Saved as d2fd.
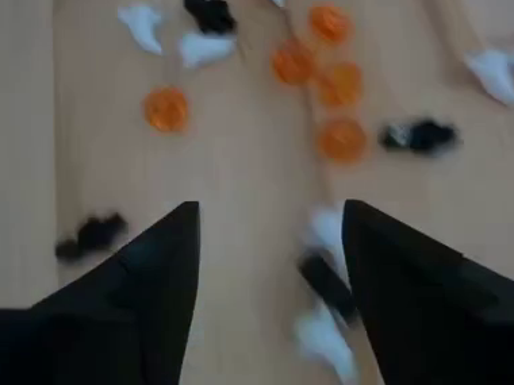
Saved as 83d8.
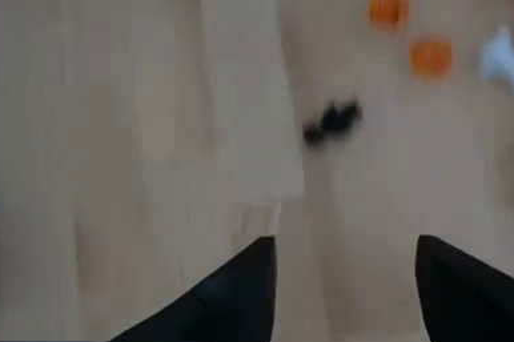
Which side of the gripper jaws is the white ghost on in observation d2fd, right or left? left
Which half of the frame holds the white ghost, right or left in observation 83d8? right
